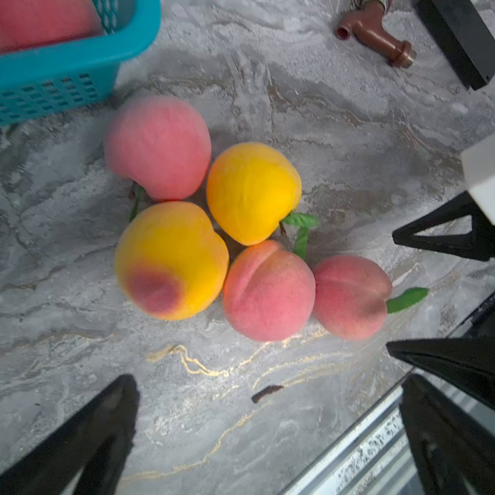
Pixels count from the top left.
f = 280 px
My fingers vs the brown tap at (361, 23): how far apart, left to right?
Right by 10.5 cm.
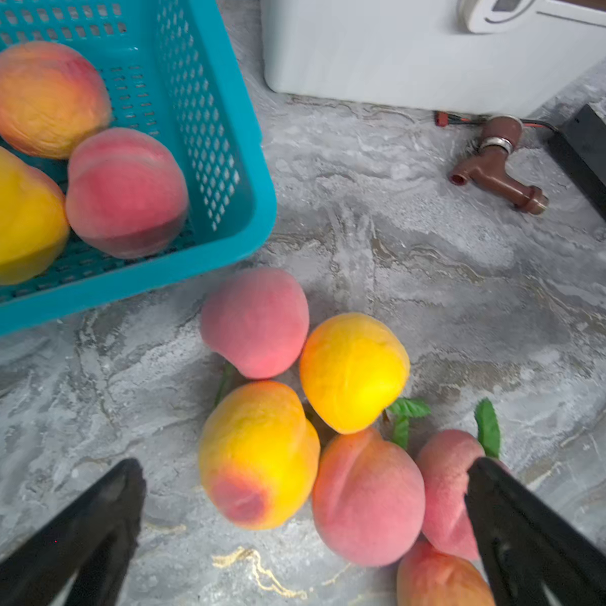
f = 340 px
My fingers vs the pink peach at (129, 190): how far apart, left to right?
Left by 10.7 cm.
